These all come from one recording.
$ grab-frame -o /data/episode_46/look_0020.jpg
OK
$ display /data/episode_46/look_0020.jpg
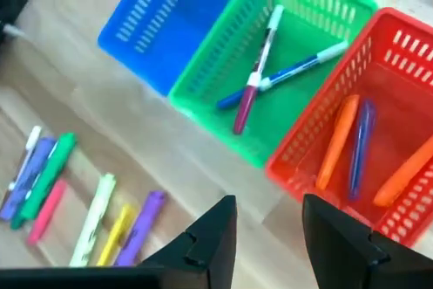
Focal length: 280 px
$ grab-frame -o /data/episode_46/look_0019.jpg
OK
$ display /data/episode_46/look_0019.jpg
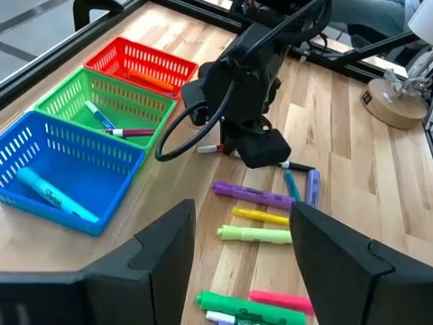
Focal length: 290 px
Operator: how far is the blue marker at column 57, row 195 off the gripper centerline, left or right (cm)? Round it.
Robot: 20 centimetres to the left.
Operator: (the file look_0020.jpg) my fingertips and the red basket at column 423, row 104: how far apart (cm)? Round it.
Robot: 20 centimetres.
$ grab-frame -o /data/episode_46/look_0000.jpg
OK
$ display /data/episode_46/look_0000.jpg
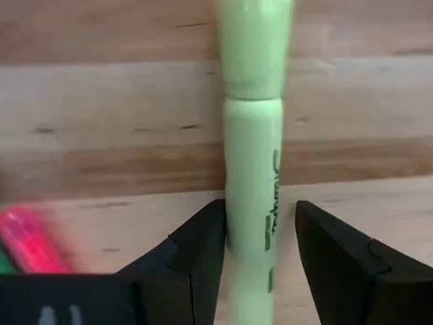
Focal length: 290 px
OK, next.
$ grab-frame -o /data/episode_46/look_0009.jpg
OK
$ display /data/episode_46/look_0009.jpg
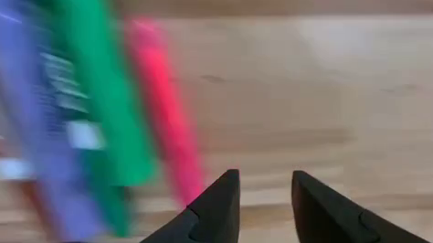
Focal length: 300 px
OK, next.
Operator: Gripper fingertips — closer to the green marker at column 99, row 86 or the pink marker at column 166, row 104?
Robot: The pink marker.
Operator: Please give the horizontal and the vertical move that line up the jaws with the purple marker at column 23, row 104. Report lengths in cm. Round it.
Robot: 9 centimetres to the left; 3 centimetres up.
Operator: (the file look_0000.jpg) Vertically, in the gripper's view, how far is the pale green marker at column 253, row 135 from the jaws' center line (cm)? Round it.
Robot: 4 centimetres up.
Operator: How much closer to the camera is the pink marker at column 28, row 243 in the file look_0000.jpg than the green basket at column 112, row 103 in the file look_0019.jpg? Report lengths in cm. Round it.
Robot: 36 centimetres.
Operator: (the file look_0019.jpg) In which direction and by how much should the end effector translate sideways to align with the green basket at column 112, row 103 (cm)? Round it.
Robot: 18 centimetres to the left.
